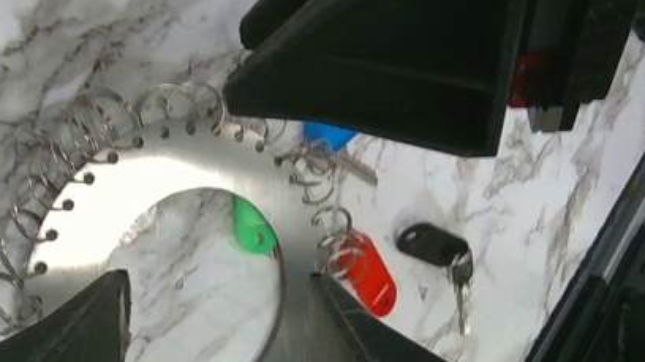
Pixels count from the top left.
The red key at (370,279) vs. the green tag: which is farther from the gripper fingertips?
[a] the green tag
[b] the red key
b
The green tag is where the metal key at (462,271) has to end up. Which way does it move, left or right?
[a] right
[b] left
b
